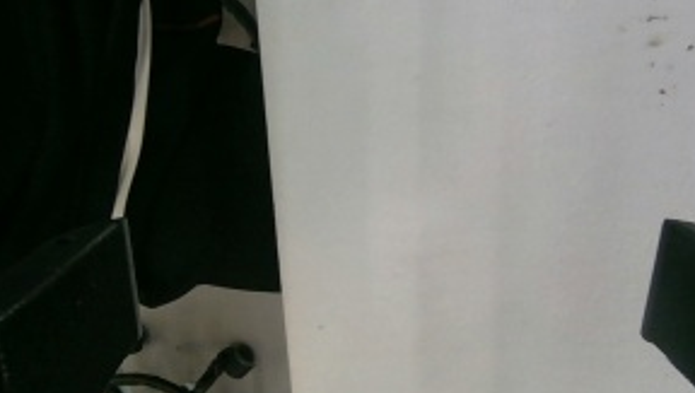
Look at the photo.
How much distance lies between the spot at 517,208 and the spot at 44,389, point to point in centimeters? -> 22.5 cm
Which is farther away in this picture, the spot at 326,268 or the spot at 68,44? -> the spot at 68,44
The spot at 117,30 or the spot at 174,343: which one is nearer the camera? -> the spot at 117,30
Could you estimate how far the spot at 517,208 is from the camera in centimeters? -> 25.5 cm
Measure the straight-line distance from the spot at 174,343 to the spot at 117,30. I need it in centimeters. -> 80.7 cm
